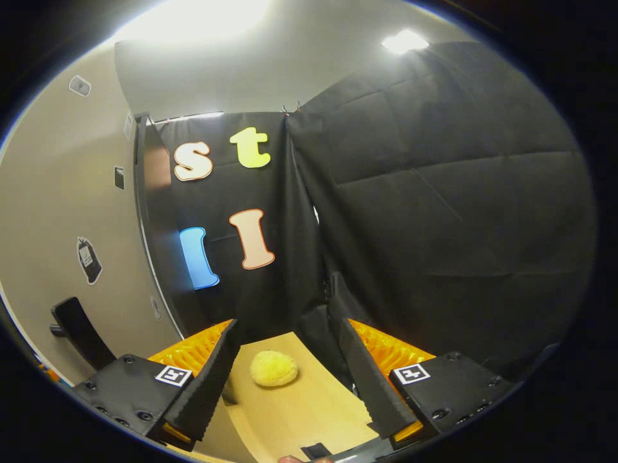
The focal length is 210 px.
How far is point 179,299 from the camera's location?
0.382 meters

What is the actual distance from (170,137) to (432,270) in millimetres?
1319

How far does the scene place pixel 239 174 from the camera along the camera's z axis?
3.206 ft

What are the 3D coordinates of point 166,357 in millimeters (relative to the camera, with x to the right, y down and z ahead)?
(-74, 78, 71)

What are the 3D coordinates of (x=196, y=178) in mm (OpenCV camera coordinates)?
(-535, -295, 855)

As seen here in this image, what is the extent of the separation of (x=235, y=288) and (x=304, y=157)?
0.836 m

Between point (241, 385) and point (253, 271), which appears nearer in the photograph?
point (241, 385)

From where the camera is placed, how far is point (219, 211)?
35.91 inches

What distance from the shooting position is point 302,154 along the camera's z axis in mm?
1039

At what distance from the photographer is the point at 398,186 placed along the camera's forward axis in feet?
2.098

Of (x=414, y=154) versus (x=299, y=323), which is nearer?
(x=414, y=154)

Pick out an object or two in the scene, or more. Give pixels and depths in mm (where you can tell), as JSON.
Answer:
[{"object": "open door", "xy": [68, 226]}, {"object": "yellow fuzzy ball", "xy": [274, 369], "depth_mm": 535}]

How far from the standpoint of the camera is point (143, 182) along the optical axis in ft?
0.958

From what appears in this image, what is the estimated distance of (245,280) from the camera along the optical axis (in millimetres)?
950

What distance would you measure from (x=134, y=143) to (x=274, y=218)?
81.4cm

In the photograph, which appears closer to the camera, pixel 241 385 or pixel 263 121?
pixel 241 385

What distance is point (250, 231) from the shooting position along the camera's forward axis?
0.982m

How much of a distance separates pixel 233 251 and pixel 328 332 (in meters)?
0.700
